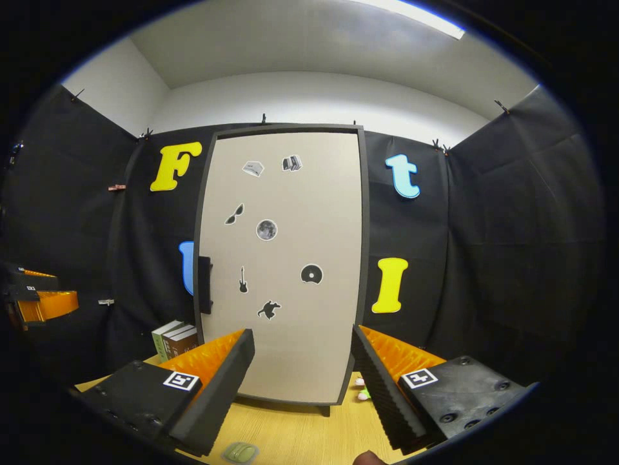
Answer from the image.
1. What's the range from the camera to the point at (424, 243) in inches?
~16.0 inches
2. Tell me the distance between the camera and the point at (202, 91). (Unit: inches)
~26.3 inches
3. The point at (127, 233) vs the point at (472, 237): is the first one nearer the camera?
nope
